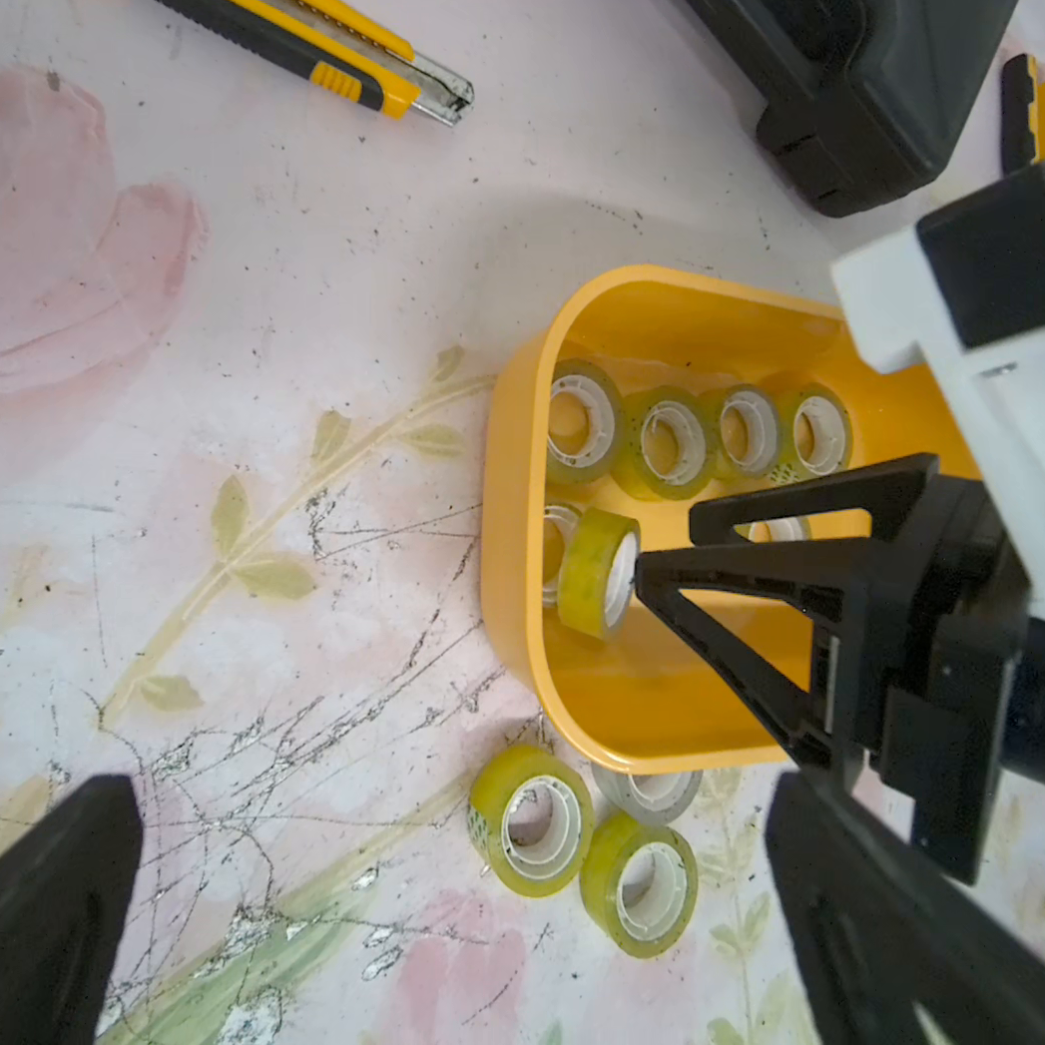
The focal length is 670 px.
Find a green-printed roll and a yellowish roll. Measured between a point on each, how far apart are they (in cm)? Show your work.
Green-printed roll: at (657, 473), depth ≈ 28.7 cm
Yellowish roll: at (637, 901), depth ≈ 27.8 cm
Gap in the image plane ≈ 16.6 cm
Depth gap = 28.7 − 27.8 = 0.9 cm
Total distance = √(gap in the image plane² + depth gap²) = √(16.6² + 0.9²) = 16.6 cm
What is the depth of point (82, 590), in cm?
22.0
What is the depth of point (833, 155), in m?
0.320
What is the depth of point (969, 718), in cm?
15.6
